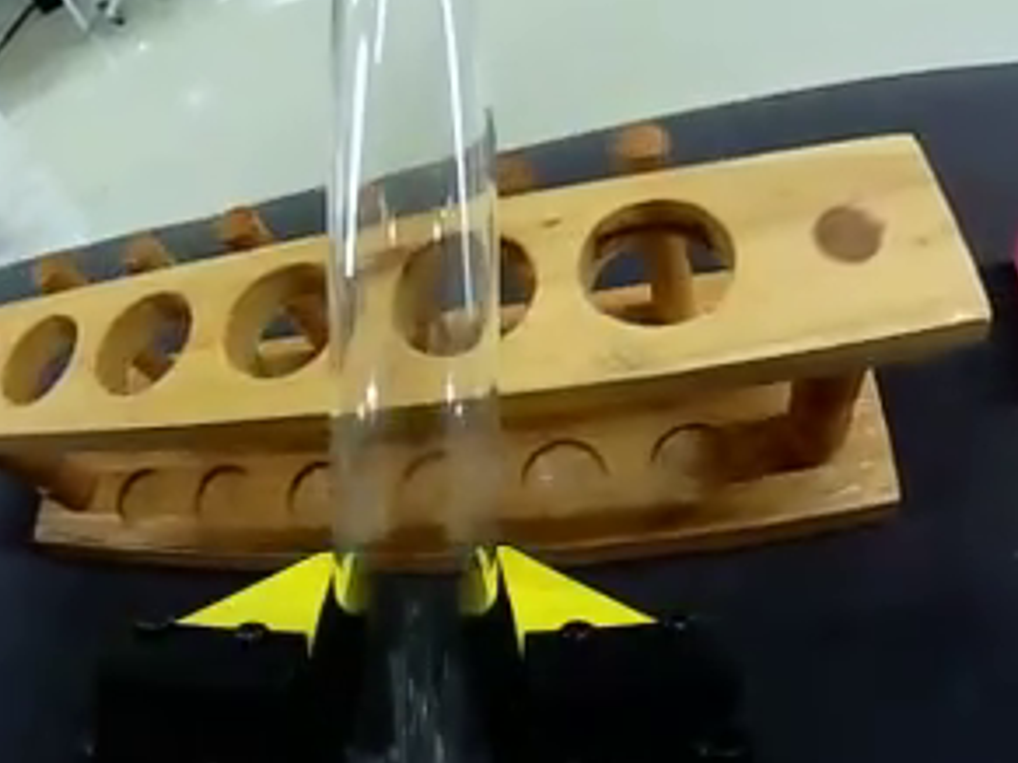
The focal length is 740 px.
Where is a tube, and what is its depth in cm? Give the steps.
Location: (407, 183)
Opposite edges: (334, 421), (495, 421)
Span in pixels = 495 - 334 = 161 px
Actual span ≈ 2.2 cm
Depth = focal length · actual span / span in pixels = 740 · 2.2 / 161 = 10.1 cm
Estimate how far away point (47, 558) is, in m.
0.21
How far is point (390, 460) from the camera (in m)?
0.10
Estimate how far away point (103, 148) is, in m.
2.06
